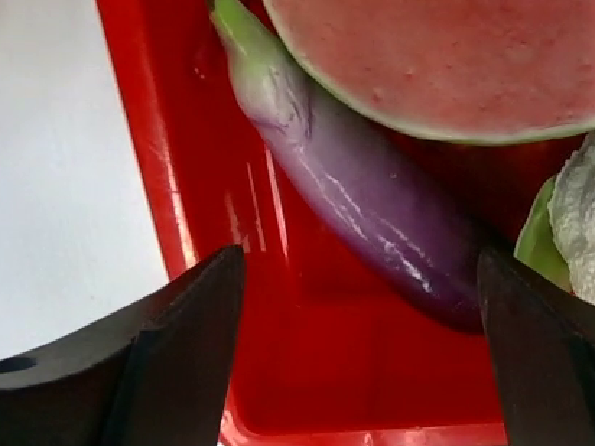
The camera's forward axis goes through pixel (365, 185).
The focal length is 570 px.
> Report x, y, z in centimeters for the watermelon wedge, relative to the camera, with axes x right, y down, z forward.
(4.3, -4.3, 15.6)
